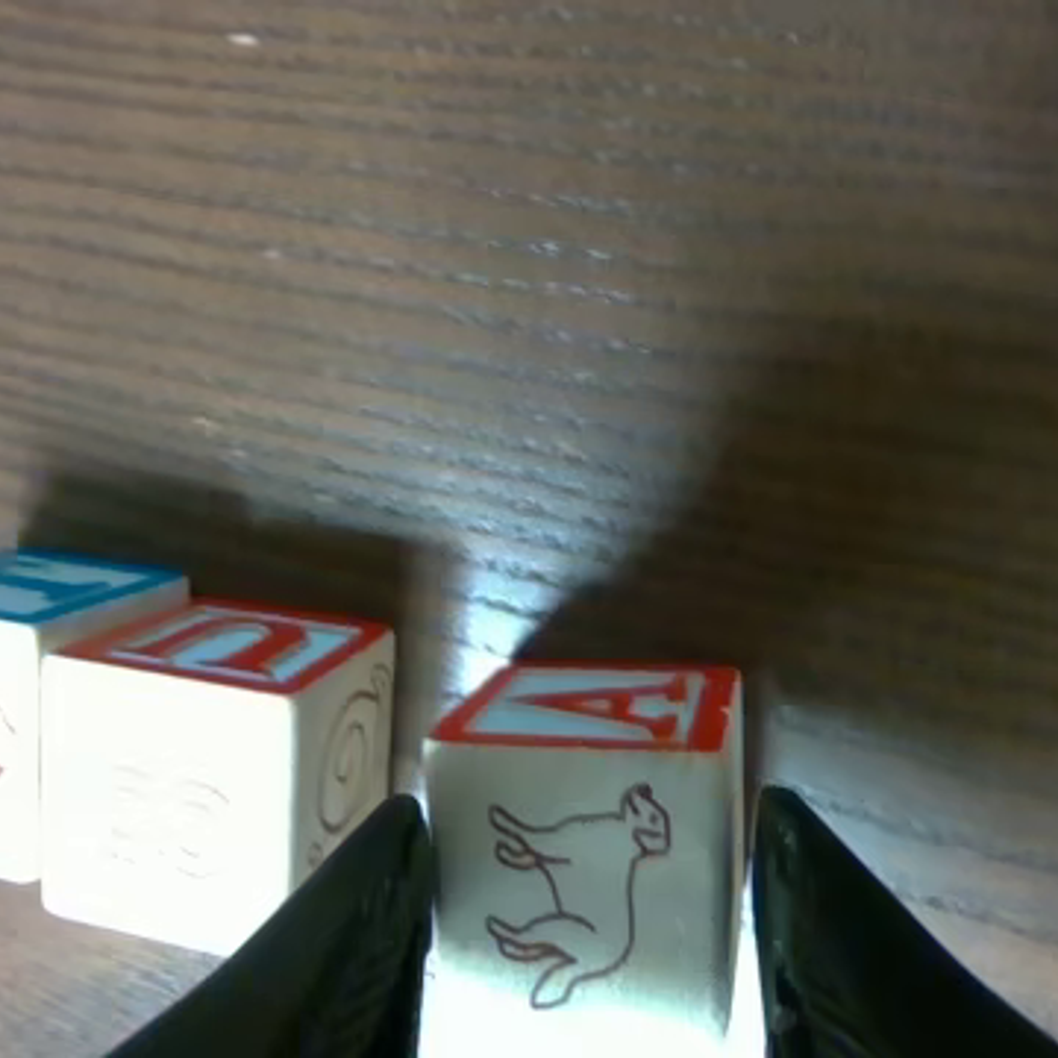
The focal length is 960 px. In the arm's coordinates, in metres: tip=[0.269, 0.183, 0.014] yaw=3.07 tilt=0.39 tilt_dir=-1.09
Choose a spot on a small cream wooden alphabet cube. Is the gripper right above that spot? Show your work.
Small cream wooden alphabet cube: at (586, 765)
Spot straight below the gripper: (571, 875)
Gap right in the picture ≈ 0.002 m
Gap up in the picture ≈ 0.014 m
Picture right, in the arm's axes = (cos(yaw), sin(yaw)) = (cos(3.07), sin(3.07)) = (-0.997, 0.072)
Picture up, in the arm's axes = (-sin(yaw), cos(yaw)) = (-0.072, -0.997)
Move = gap right × picture right + gap up × picture up = 0.002 × (-0.997, 0.072) + 0.014 × (-0.072, -0.997) = (-0.003, -0.014) m
Goal = tip + move = (0.269, 0.183) + (-0.003, -0.014) = (0.266, 0.169) m
Distance to move = √((-0.003)² + (-0.014)²) = 0.014 m
Lined up (within 0.02 m)? 0.014 < 0.02, so yes
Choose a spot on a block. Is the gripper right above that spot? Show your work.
Block: at (218, 706)
Spot straight below the gripper: (571, 875)
Gap right in the picture ≈ -0.037 m
Gap up in the picture ≈ 0.015 m
Picture right, in the arm's axes = (cos(yaw), sin(yaw)) = (cos(3.07), sin(3.07)) = (-0.997, 0.072)
Picture up, in the arm's axes = (-sin(yaw), cos(yaw)) = (-0.072, -0.997)
Move = gap right × picture right + gap up × picture up = -0.037 × (-0.997, 0.072) + 0.015 × (-0.072, -0.997) = (0.036, -0.018) m
Goal = tip + move = (0.269, 0.183) + (0.036, -0.018) = (0.305, 0.165) m
Distance to move = √(0.036² + (-0.018)²) = 0.040 m
Lined up (within 0.02 m)? 0.040 ≥ 0.02, so no
